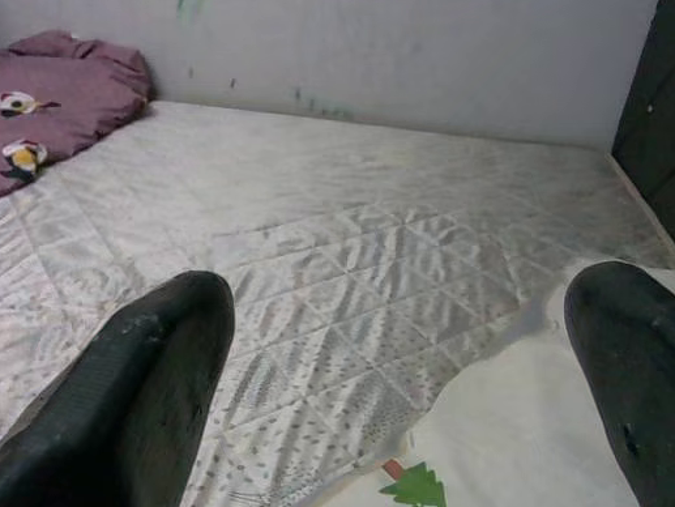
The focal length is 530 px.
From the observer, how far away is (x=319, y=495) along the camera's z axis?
0.380 meters

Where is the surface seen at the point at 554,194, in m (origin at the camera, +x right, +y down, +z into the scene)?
(0.442, -0.121, 1.064)

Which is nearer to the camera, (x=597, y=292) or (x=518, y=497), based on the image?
(x=597, y=292)

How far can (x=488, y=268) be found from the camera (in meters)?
0.824

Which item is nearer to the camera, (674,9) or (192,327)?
(192,327)

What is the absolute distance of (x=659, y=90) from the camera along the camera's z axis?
1038 millimetres

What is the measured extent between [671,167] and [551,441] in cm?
80.7

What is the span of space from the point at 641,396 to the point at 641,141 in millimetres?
1213

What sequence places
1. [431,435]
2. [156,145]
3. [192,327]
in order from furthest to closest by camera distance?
[156,145]
[431,435]
[192,327]

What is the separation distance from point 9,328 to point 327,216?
49.8cm

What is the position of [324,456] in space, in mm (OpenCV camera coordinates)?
(-13, 202, 525)

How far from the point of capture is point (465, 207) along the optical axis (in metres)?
1.001

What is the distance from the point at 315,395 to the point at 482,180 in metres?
0.682

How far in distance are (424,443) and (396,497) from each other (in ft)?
0.163

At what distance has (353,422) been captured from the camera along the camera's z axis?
56.3 centimetres

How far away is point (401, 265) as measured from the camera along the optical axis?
82.2 cm

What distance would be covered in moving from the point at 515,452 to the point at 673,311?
1.070 ft

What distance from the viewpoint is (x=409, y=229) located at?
92.0 cm

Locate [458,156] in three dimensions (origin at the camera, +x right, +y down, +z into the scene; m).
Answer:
(0.279, -0.222, 1.214)

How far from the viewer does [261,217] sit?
93.7 cm

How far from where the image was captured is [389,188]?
1057 millimetres

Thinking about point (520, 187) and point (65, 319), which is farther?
point (520, 187)

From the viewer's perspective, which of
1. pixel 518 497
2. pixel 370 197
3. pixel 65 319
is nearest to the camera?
pixel 518 497
